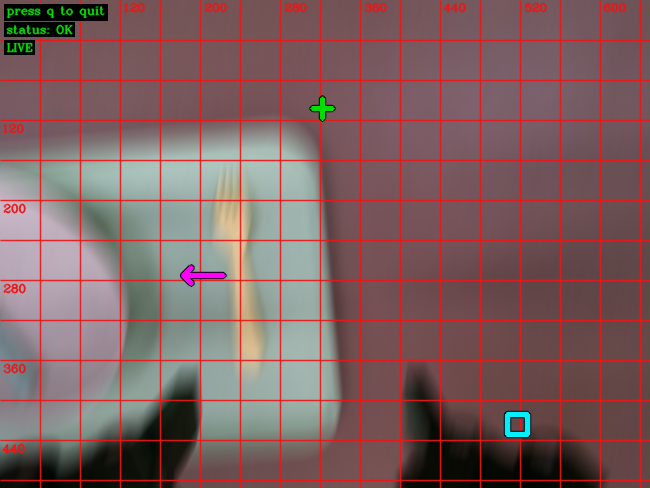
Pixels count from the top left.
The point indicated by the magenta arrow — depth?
Looks like 31.5 centimeters.

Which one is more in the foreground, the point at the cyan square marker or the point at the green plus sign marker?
It's the point at the green plus sign marker.

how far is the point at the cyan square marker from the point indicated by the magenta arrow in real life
About 32.4 centimeters apart.

